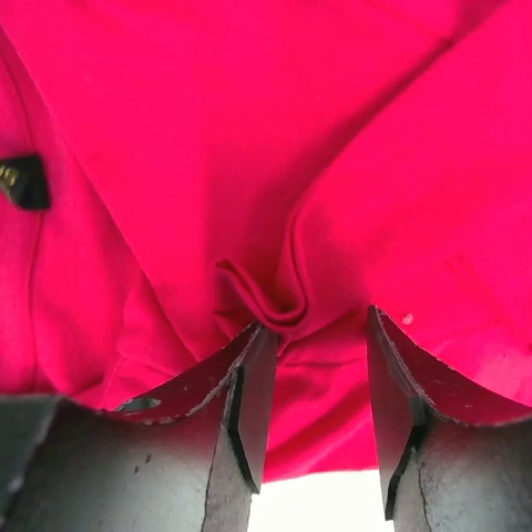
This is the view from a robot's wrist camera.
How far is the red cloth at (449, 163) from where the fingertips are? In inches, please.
2.6 inches
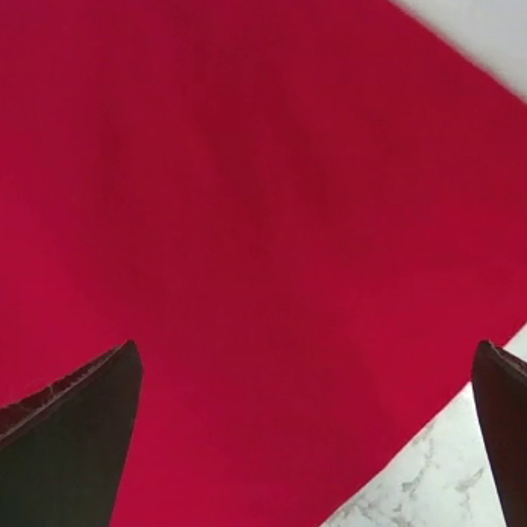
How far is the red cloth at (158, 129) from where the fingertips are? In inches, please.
6.8 inches
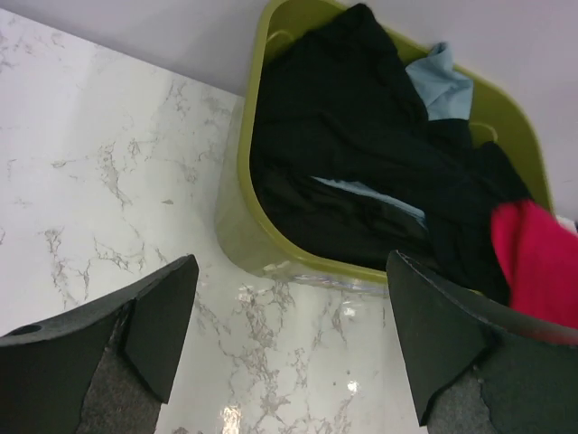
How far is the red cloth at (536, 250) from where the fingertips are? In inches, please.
9.4 inches
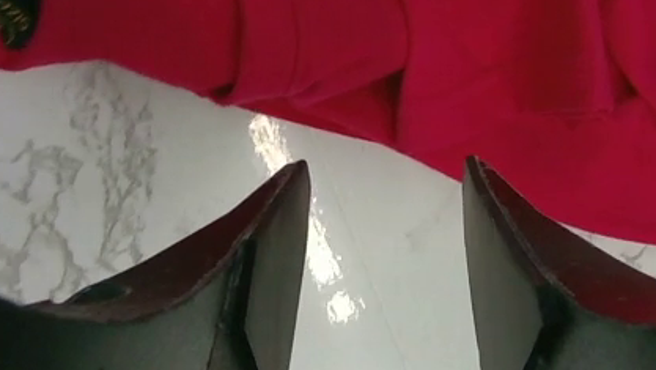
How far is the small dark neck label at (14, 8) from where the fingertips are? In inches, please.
4.0 inches
